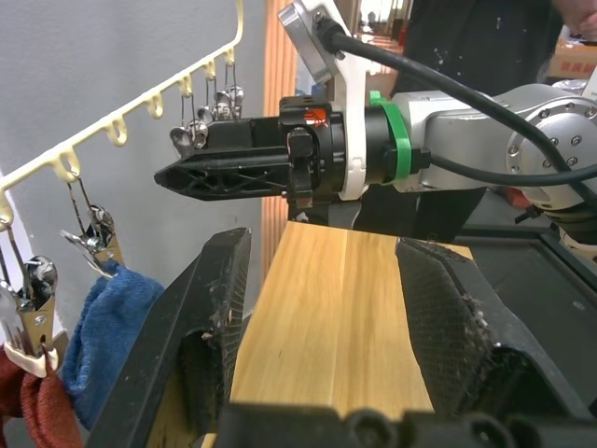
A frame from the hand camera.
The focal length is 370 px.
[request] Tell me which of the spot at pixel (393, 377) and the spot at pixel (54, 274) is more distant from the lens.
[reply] the spot at pixel (393, 377)
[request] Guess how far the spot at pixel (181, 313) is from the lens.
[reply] 65 mm
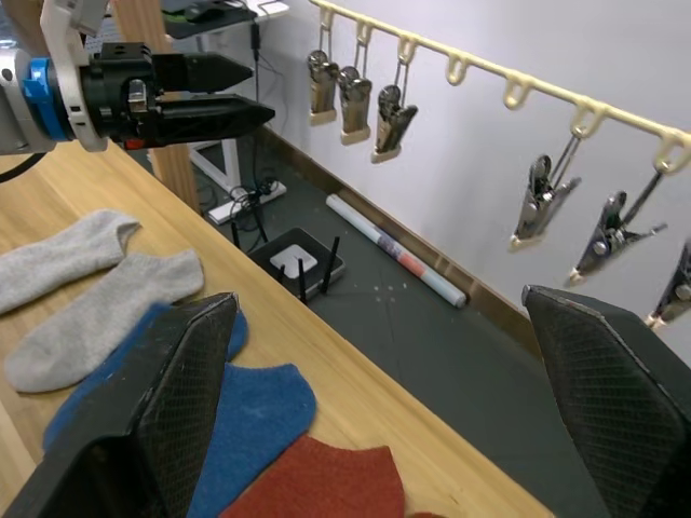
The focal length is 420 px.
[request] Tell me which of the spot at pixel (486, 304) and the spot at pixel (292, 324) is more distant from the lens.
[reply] the spot at pixel (486, 304)
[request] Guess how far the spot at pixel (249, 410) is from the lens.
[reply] 333 mm
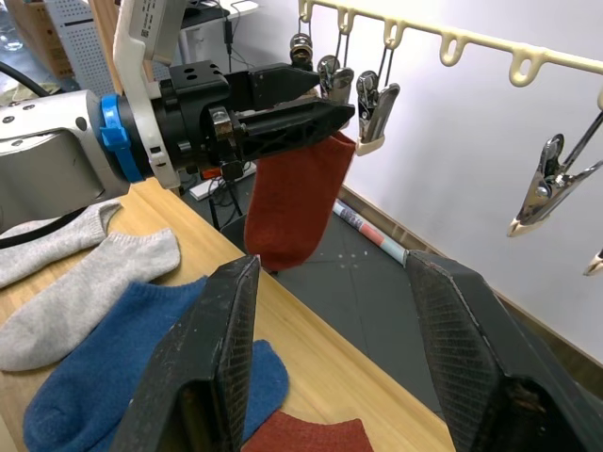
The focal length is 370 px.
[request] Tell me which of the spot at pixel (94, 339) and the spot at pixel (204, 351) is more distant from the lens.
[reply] the spot at pixel (94, 339)
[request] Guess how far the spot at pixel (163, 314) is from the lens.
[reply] 342 mm
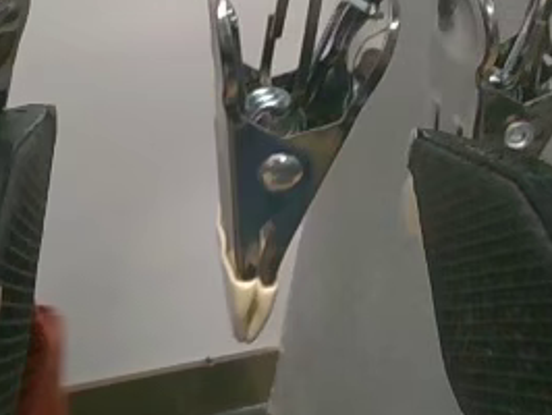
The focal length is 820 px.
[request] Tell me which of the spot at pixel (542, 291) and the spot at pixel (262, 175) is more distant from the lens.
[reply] the spot at pixel (262, 175)
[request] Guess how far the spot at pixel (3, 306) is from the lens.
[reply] 70 mm
